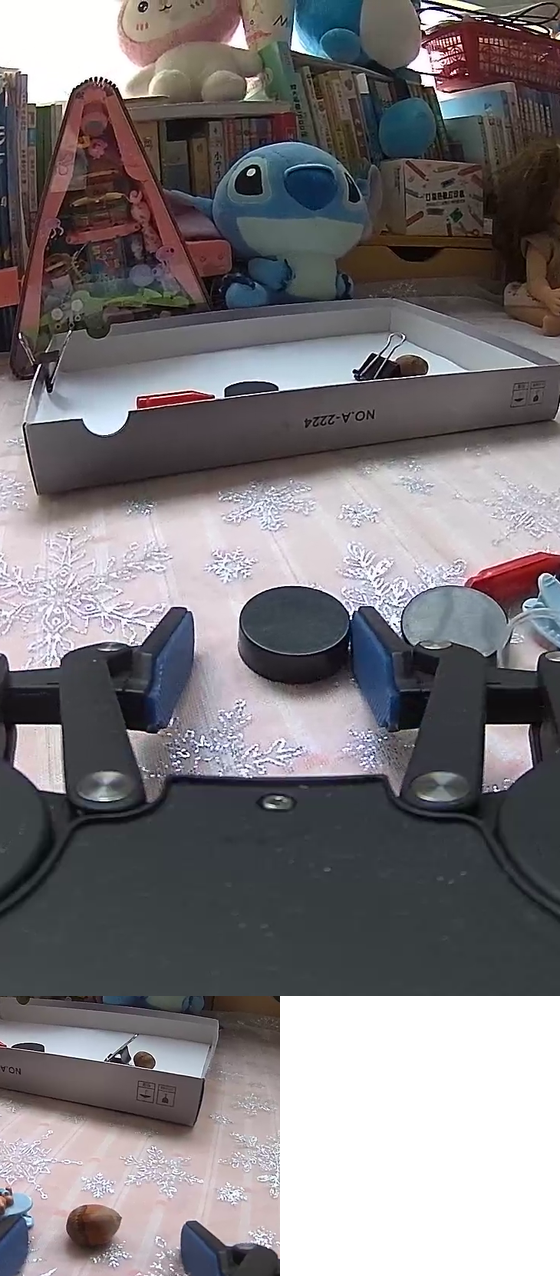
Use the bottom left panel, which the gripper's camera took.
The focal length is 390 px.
Check whether the width of the brown nut seen at column 93, row 1224 is under 1 centimeter.
Answer:
Nope
